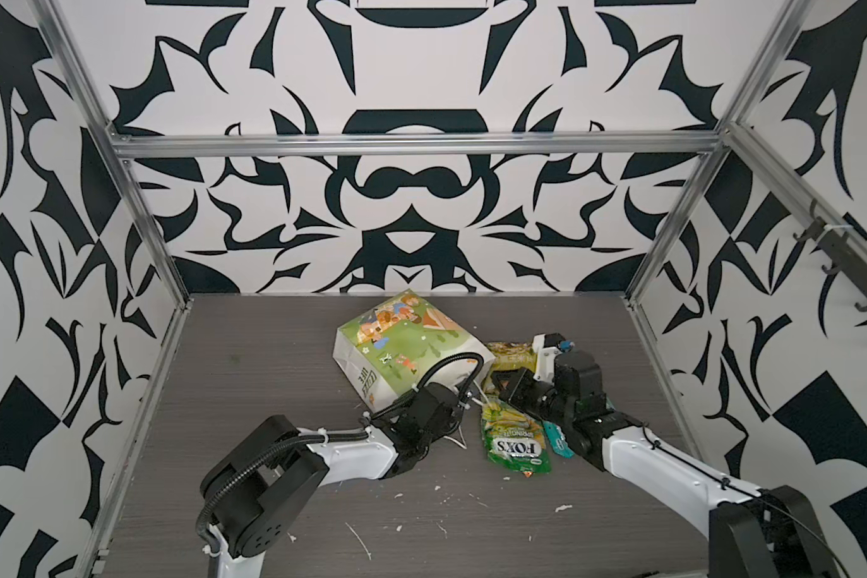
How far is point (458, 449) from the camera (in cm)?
92.5
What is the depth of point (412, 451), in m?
0.714
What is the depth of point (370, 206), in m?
1.084
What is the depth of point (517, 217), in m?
1.113
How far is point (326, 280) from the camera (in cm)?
124.7
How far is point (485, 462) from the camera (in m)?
0.923
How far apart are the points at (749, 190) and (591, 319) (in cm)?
43.2
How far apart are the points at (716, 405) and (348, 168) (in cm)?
90.3
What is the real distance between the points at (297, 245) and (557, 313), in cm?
69.9
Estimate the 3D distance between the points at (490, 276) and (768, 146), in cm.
59.2
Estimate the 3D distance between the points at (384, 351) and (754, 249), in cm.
71.2
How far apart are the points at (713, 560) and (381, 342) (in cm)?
64.8
